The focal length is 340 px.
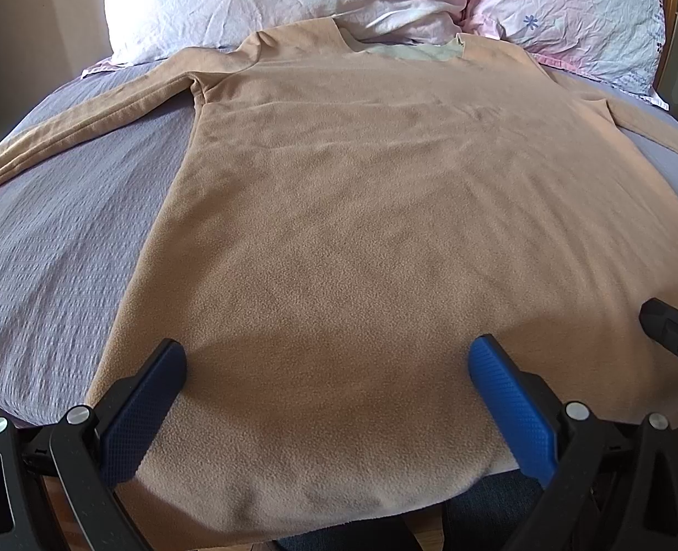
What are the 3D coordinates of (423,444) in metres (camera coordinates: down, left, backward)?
(0.054, -0.027, -0.097)

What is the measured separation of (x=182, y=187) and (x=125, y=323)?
0.079m

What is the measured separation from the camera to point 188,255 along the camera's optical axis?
13.5 centimetres

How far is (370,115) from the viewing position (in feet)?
0.727

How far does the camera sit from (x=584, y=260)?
143 mm

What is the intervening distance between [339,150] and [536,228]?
120mm

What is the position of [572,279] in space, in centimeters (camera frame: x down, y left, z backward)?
(0.4, -11.3, -13.6)

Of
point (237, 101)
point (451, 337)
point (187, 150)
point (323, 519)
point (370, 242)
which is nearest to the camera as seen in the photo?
point (323, 519)

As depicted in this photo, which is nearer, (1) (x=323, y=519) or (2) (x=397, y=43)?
(1) (x=323, y=519)

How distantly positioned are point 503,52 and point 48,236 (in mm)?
528

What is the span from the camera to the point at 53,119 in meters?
0.245

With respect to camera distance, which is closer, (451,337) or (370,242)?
(451,337)

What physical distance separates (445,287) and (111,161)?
0.231 metres

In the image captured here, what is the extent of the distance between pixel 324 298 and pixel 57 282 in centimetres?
13.8

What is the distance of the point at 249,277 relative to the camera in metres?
0.133

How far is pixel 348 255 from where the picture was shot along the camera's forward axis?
0.467 feet

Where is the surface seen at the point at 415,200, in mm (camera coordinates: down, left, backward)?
(-37, -39, -165)

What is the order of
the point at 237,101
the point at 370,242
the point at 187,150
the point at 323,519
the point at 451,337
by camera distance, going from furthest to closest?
the point at 237,101 > the point at 187,150 > the point at 370,242 > the point at 451,337 > the point at 323,519

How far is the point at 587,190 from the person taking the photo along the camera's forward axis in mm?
182

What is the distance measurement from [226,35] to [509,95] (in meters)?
0.348

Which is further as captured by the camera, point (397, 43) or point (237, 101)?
point (397, 43)

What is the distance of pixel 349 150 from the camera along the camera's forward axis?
0.628 ft

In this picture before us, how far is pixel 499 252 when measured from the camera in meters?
0.145
